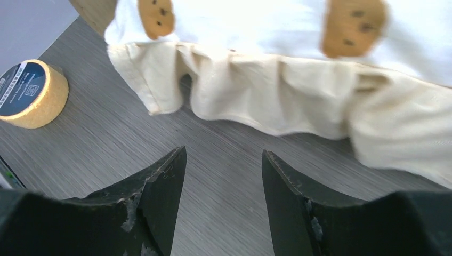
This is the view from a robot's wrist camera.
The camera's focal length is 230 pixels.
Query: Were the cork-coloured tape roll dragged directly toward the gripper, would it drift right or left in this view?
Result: right
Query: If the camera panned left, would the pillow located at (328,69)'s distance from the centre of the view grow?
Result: yes
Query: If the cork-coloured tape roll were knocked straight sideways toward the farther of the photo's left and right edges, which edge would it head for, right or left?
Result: right
